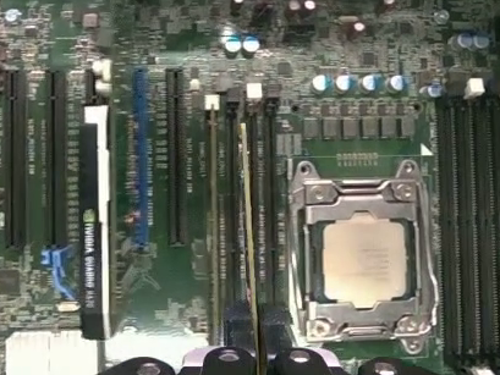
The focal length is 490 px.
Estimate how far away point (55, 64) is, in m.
0.25
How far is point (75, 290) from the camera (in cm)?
24.5
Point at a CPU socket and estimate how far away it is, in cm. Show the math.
Location: (361, 257)
Edge pixels: (361, 179), (363, 340)
Size in pixels = sqrt((363 - 361)**2 + (340 - 179)**2) = 161 px
Physical size ~ 8.3 cm
Depth = focal length * physical size / size in pixels = 490 * 8.3 / 161 = 25.3 cm
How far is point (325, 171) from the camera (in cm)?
25.6
